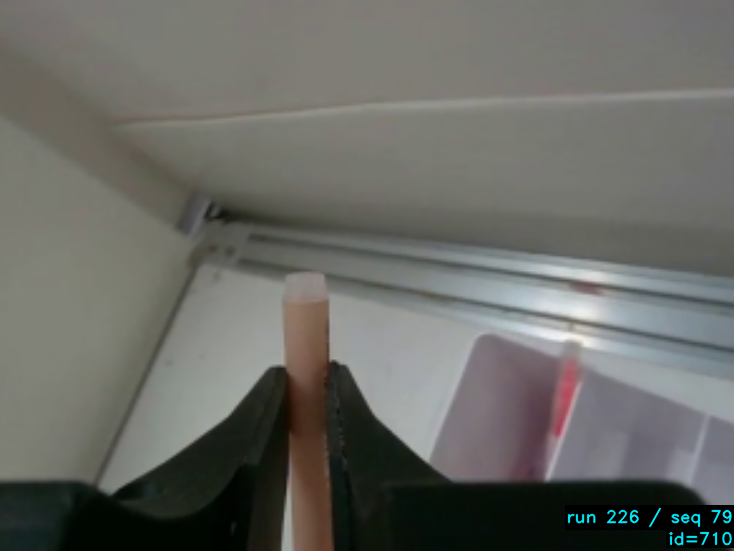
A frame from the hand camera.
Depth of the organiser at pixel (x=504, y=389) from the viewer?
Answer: 29.9 centimeters
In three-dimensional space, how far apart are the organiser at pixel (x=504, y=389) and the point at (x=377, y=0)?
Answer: 19.9 centimeters
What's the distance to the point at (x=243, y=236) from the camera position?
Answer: 63.0 centimeters
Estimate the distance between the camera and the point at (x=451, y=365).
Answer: 42.9 centimeters
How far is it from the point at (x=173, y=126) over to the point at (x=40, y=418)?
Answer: 29.8 centimeters
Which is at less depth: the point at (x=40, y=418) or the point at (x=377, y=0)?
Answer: The point at (x=377, y=0)
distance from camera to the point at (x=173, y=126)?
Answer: 49.2 centimeters
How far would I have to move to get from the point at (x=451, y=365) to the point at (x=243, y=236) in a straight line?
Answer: 30.1 centimeters
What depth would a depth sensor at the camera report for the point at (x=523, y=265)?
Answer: 46.0 centimeters
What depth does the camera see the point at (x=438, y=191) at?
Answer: 43.5 centimeters
